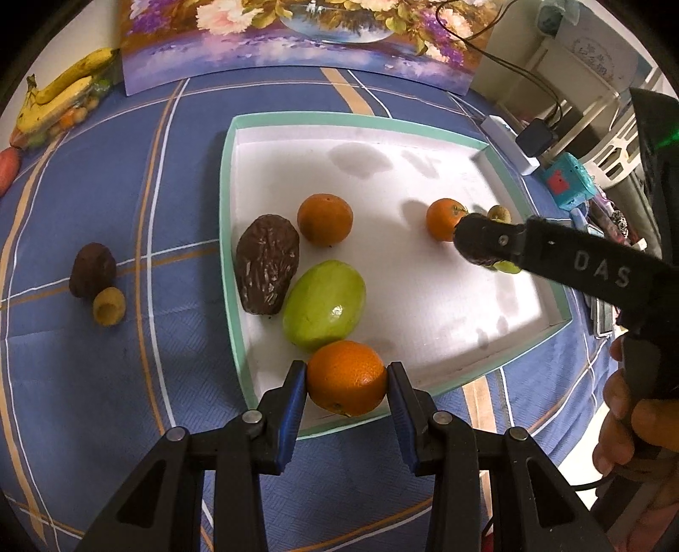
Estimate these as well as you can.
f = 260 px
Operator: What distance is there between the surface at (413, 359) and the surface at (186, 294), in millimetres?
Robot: ~153 millimetres
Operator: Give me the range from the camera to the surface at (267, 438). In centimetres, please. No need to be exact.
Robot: ~7 centimetres
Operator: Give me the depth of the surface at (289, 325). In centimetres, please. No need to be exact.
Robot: ~13 centimetres
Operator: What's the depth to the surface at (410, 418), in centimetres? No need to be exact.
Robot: ~8 centimetres
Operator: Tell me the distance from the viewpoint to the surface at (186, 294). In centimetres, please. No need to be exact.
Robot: ~14 centimetres
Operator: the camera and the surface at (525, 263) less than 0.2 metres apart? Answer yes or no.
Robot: yes
